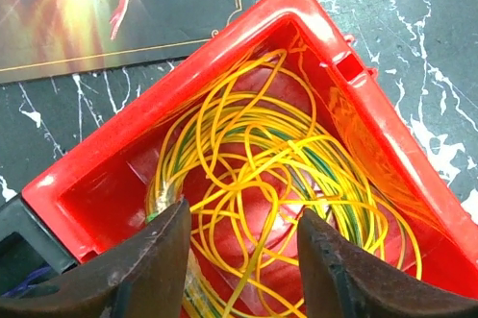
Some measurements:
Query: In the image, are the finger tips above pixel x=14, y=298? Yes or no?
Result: Yes.
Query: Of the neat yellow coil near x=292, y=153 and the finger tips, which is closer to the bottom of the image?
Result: The finger tips are nearer the bottom of the image than the neat yellow coil near x=292, y=153.
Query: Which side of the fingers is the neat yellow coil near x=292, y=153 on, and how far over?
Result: Best guess: 0.025 metres to the right.
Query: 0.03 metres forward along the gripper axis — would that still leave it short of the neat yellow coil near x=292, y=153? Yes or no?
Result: yes
